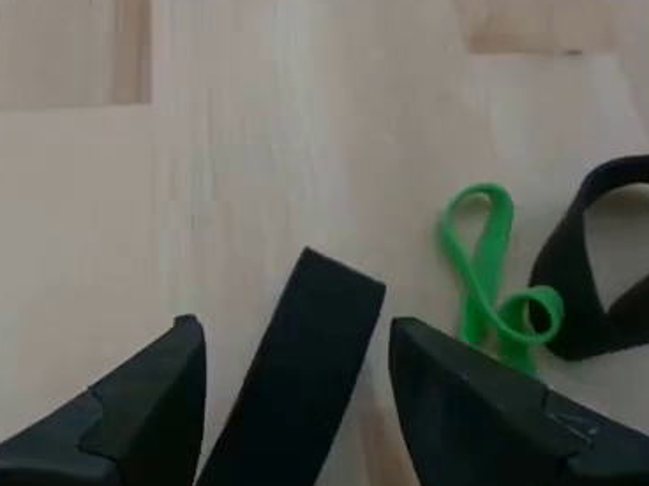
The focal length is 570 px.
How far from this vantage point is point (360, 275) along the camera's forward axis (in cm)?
12.0

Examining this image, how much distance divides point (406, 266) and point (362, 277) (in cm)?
2.2

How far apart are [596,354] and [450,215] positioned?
4.3cm

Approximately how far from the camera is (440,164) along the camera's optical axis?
0.15 meters

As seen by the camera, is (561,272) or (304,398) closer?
(304,398)

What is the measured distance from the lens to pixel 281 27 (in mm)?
157

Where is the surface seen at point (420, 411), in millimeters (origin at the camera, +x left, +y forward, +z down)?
(-15, 93, 27)

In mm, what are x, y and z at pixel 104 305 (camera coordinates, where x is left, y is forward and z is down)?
(49, 123, 14)

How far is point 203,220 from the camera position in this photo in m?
0.13

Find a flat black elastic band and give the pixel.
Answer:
(293, 393)

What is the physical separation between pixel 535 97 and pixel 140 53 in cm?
10.7

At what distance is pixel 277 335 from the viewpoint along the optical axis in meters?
0.11

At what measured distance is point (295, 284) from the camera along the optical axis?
11.5 cm

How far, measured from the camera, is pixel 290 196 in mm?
140

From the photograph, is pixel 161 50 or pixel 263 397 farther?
pixel 161 50

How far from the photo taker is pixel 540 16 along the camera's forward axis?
173mm

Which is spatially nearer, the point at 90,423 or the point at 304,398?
the point at 90,423

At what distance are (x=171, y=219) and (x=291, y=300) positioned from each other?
0.130 ft
